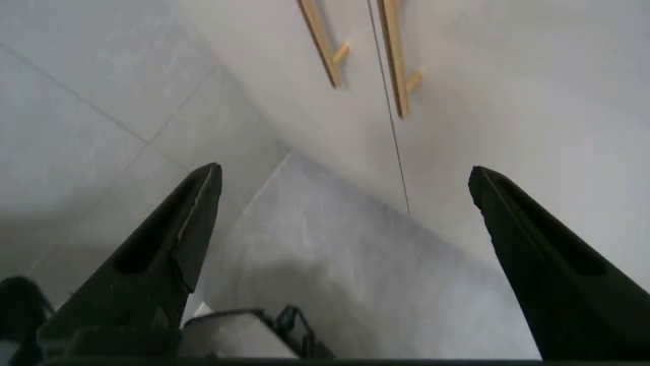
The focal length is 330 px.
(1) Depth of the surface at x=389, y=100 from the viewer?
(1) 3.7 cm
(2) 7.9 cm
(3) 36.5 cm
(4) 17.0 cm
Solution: (3) 36.5 cm
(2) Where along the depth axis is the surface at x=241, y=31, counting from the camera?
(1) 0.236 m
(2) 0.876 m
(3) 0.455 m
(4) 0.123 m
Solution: (3) 0.455 m
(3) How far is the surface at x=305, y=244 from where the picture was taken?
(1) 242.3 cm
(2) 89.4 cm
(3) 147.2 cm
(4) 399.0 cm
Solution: (2) 89.4 cm
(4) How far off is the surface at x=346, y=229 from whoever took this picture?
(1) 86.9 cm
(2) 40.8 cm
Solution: (1) 86.9 cm
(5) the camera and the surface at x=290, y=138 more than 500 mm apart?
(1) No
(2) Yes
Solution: (2) Yes
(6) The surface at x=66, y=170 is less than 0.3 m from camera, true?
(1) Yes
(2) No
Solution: (2) No
